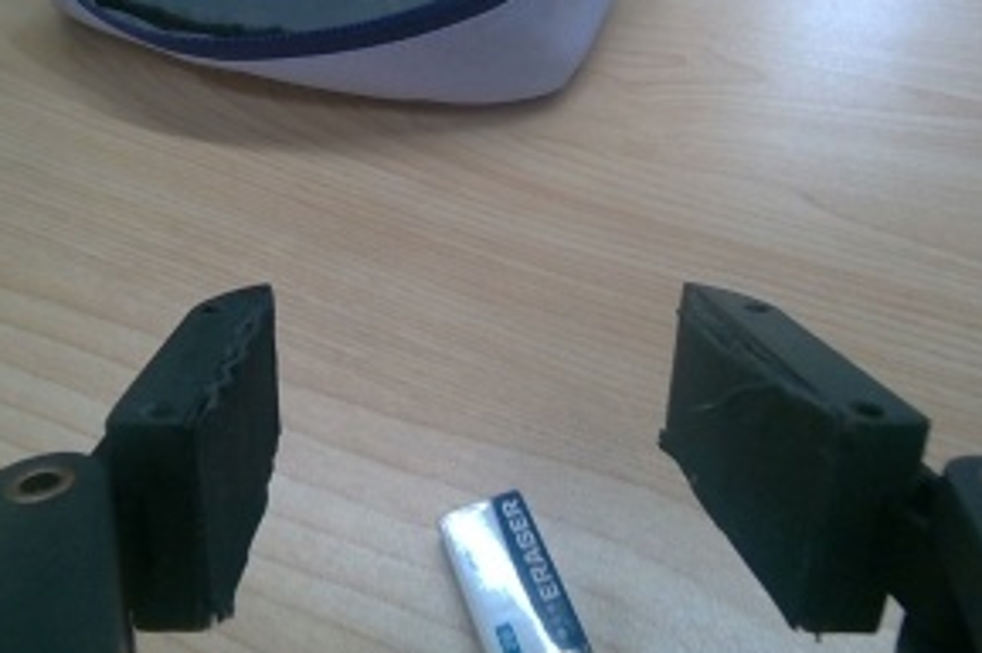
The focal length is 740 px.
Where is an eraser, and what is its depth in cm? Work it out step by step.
Pixel: (528, 600)
Opposite edges: (476, 627), (565, 593)
Span in pixels = sqrt((565 - 476)**2 + (627 - 593)**2) = 95 px
Actual span ~ 1.7 cm
Depth = focal length * actual span / span in pixels = 740 * 1.7 / 95 = 13.2 cm
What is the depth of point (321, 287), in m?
0.197
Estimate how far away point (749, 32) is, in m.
0.246
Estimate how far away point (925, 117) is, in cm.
21.3
